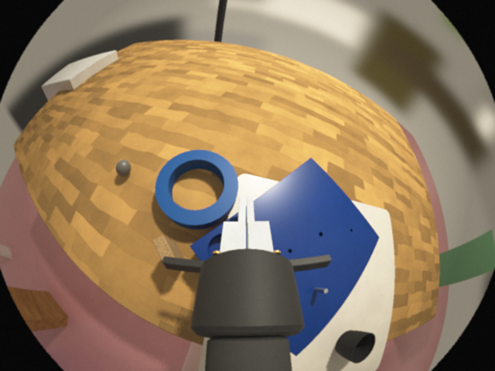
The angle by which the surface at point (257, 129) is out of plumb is 90 degrees.
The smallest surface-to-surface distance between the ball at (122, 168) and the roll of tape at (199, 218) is 6.3 centimeters.
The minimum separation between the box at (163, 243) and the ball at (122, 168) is 13.3 centimeters.
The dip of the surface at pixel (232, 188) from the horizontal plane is 0 degrees.
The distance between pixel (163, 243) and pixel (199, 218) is 5.7 centimeters.
